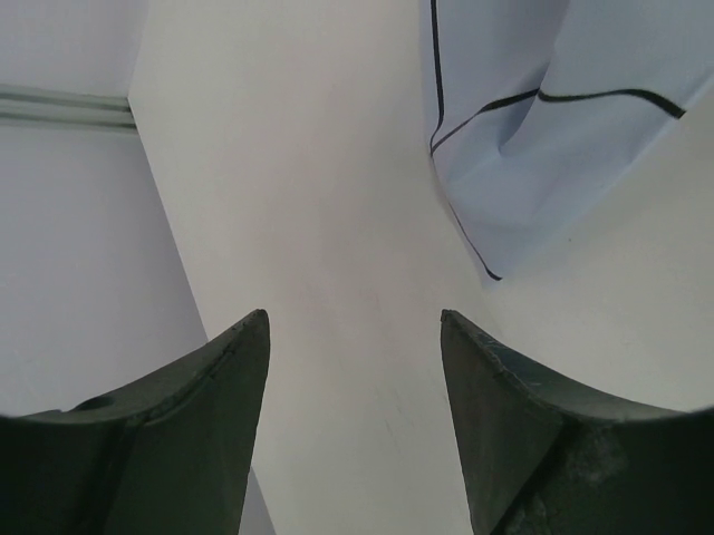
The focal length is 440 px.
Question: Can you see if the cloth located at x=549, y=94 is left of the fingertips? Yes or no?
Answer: no

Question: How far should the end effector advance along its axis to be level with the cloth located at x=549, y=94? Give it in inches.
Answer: approximately 2.6 in

